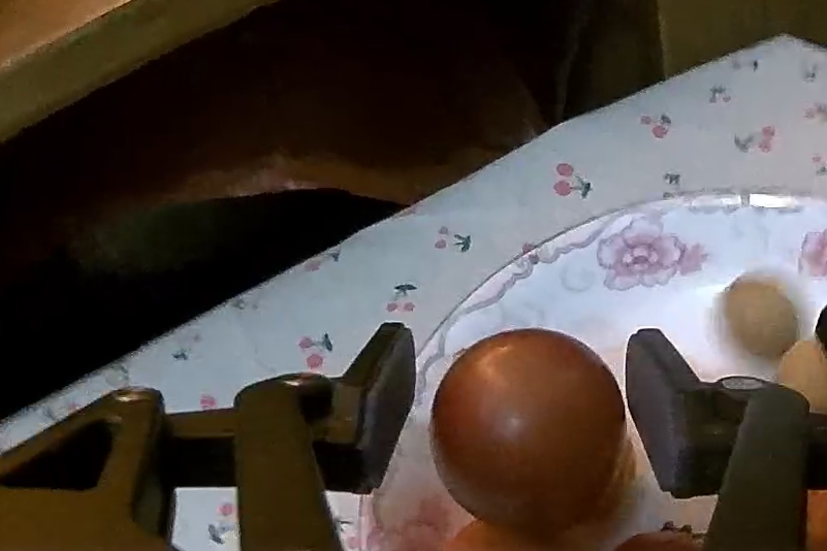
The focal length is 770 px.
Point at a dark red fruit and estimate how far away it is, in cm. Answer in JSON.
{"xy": [528, 425], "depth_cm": 13.4}
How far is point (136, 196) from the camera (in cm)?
28.0
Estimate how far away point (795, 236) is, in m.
0.217
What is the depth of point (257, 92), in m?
0.315
